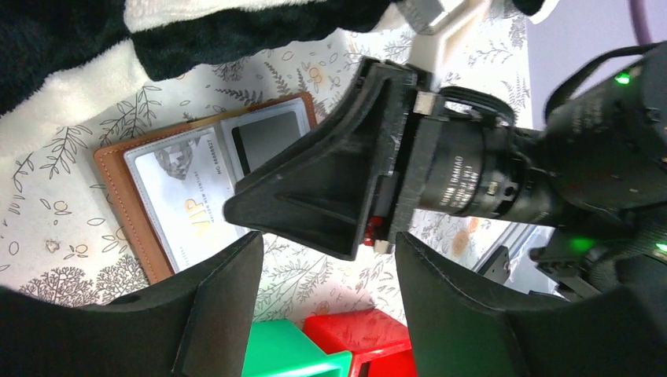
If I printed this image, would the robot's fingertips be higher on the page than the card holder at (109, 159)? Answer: No.
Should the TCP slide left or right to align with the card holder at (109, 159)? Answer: I'd say left.
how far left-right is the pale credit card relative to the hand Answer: Looks like 10.2 cm left.
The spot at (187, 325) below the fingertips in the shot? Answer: Yes.
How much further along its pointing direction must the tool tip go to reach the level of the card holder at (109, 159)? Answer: Roughly 6.0 cm.
